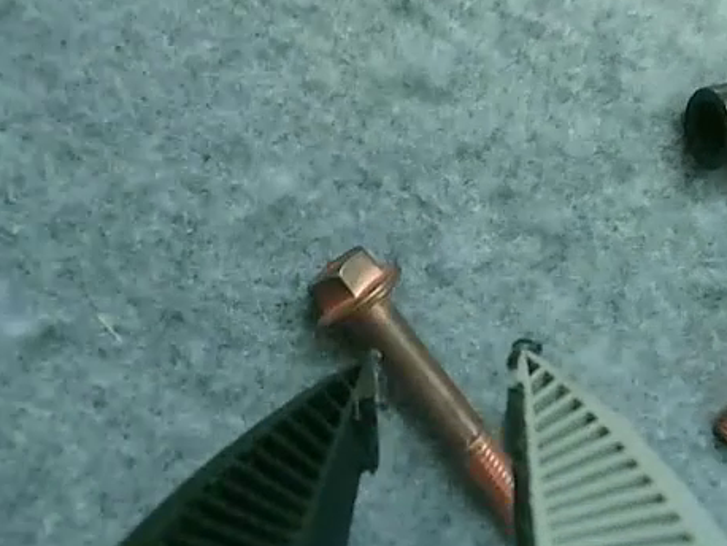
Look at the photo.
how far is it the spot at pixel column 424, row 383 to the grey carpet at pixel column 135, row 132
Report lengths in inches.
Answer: I get 3.0 inches.
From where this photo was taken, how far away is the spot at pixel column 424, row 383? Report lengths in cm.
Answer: Estimated at 14.6 centimetres.
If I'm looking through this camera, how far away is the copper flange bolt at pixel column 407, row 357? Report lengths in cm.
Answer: It's roughly 14.5 centimetres from the lens.
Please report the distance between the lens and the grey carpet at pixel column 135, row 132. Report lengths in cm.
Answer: Somewhere near 14.7 centimetres.
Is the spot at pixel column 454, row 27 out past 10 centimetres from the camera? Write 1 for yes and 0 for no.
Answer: 1
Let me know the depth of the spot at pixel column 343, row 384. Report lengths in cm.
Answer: I'd estimate 12.5 centimetres.
